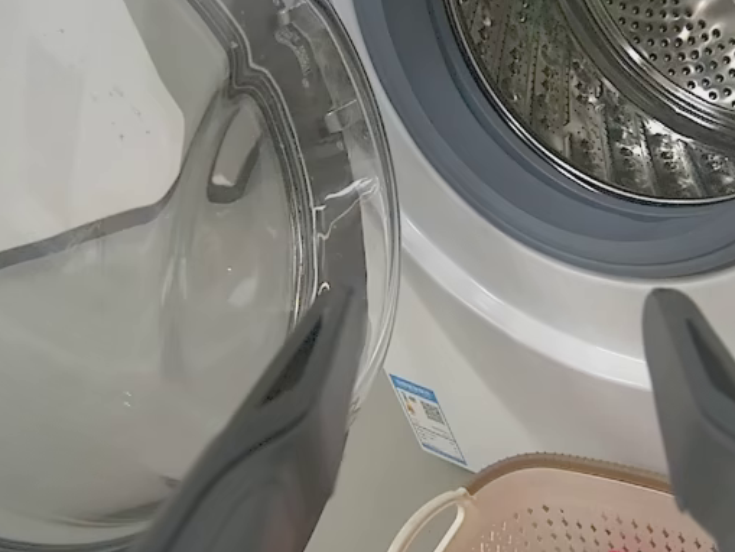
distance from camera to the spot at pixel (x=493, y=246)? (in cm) It's about 49.3 cm away.
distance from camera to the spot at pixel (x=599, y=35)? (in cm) It's about 61.3 cm away.
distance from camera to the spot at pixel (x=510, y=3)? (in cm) It's about 55.9 cm away.
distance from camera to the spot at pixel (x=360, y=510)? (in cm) It's about 70.7 cm away.
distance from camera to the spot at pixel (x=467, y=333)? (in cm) It's about 54.2 cm away.
